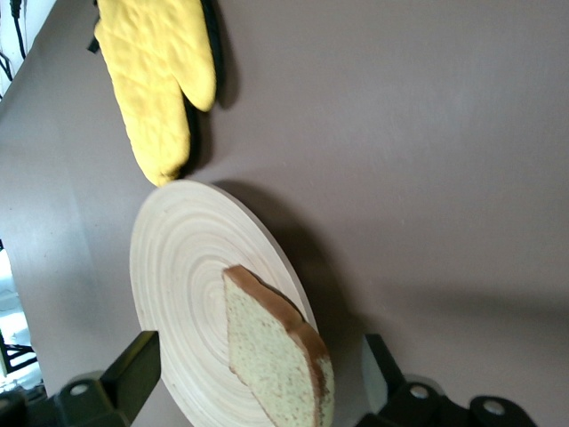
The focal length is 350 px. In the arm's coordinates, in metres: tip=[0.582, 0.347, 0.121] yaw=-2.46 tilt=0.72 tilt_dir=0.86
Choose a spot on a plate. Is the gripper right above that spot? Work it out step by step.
Plate: pixel (192, 231)
Spot straight below the gripper: (381, 264)
Offset right in the image ≈ -0.208 m
Offset up in the image ≈ -0.007 m, after correcting for the viewing angle (in raw pixels, the point is above the landing spot)
Image right, in the arm's axes = (cos(yaw), sin(yaw)) = (cos(-2.46), sin(-2.46)) = (-0.777, -0.630)
Image up, in the arm's axes = (-sin(yaw), cos(yaw)) = (0.630, -0.777)
Move = offset right * image right + offset up * image up = -0.208 * (-0.777, -0.630) + (-0.007) * (0.630, -0.777) = (0.157, 0.136) m
New position = tip + move = (0.582, 0.347) + (0.157, 0.136) = (0.739, 0.483) m
Distance to move = sqrt(0.157^2 + 0.136^2) = 0.208 m
Lined up (within 0.02 m)? 0.208 >= 0.02, so no
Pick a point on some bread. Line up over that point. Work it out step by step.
Bread: pixel (279, 356)
Spot straight below the gripper: (381, 264)
Offset right in the image ≈ -0.054 m
Offset up in the image ≈ -0.072 m
Image right, in the arm's axes = (cos(yaw), sin(yaw)) = (cos(-2.46), sin(-2.46)) = (-0.777, -0.630)
Image up, in the arm's axes = (-sin(yaw), cos(yaw)) = (0.630, -0.777)
Move = offset right * image right + offset up * image up = -0.054 * (-0.777, -0.630) + (-0.072) * (0.630, -0.777) = (-0.003, 0.090) m
New position = tip + move = (0.582, 0.347) + (-0.003, 0.090) = (0.579, 0.437) m
Distance to move = sqrt((-0.003)^2 + 0.090^2) = 0.090 m
Lined up already (within 0.02 m)? 0.090 >= 0.02, so no
